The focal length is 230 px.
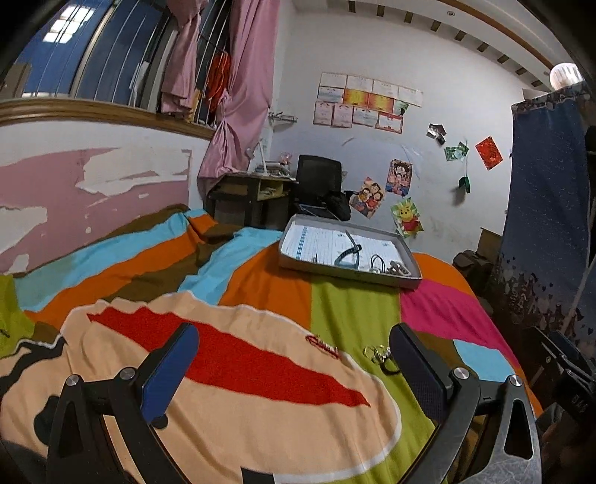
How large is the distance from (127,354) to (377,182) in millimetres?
2406

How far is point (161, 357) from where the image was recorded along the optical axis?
0.07 metres

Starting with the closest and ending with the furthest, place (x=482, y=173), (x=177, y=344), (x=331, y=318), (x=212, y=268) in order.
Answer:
(x=177, y=344)
(x=331, y=318)
(x=212, y=268)
(x=482, y=173)

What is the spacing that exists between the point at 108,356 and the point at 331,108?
259.6 centimetres

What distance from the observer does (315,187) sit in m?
2.05

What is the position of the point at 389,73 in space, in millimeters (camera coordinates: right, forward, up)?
(1051, 1732, 2051)

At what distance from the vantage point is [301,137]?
7.249ft

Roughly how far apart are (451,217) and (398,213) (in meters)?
0.63

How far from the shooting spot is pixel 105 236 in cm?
67.9

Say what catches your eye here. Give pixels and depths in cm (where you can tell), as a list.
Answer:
- clip (323, 344): 37.9 cm
- bed (261, 293): 46.9 cm
- rings (380, 355)

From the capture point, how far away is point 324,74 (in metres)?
1.91

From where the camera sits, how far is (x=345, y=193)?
206.3 centimetres

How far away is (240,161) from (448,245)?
228.1cm

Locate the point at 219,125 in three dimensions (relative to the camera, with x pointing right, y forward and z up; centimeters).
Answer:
(-51.3, 131.8, 91.8)

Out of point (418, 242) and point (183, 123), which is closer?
point (183, 123)

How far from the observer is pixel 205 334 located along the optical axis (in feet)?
1.10

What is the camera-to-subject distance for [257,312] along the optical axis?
0.41 m

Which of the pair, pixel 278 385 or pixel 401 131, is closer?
pixel 278 385
